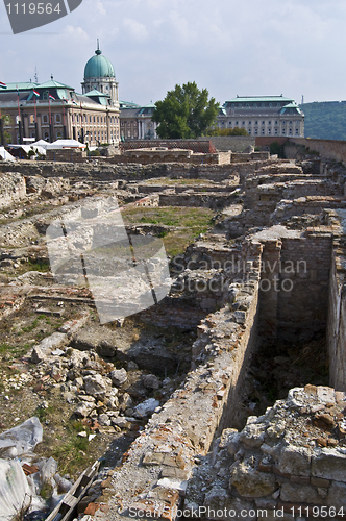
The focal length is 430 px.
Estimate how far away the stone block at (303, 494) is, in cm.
277.7
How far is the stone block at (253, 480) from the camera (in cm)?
287.1
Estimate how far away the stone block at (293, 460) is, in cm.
275.8
